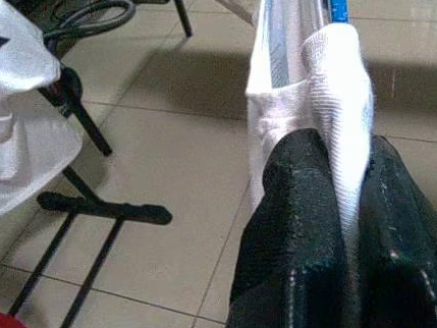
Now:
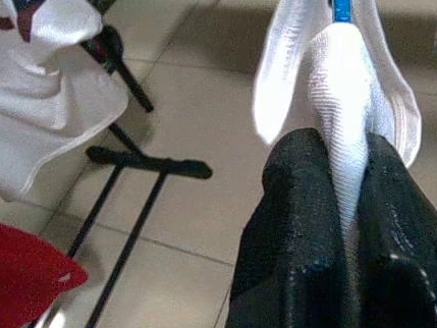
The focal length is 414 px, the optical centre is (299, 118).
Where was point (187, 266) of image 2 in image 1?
[143, 318]
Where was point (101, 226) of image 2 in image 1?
[49, 279]
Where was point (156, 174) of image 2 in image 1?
[112, 221]
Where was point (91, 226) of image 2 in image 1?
[38, 279]
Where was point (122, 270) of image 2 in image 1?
[71, 326]
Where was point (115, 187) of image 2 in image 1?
[67, 236]
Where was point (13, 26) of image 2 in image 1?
out of view
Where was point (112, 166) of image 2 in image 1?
[65, 213]
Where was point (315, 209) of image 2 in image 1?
on the gripper
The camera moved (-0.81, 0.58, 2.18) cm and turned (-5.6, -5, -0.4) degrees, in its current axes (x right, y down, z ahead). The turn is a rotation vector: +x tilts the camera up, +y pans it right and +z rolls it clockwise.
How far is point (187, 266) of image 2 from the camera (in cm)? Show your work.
Same point in image 1: (143, 318)
Lens distortion: small
With the camera's turn undone = (143, 318) rotated by (5.6, 5, 0.4) degrees = (187, 265)
Parallax in y = 265 - 266 = -1 px, too small to triangulate
Depth by eye ~ 92.8 cm
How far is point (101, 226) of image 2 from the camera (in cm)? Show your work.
Same point in image 1: (49, 279)
Lens distortion: small
With the camera's turn undone = (49, 279) rotated by (5.6, 5, 0.4) degrees = (102, 226)
Parallax in x = 102 - 101 = 1 px, too small to triangulate
Depth by eye ~ 103.7 cm
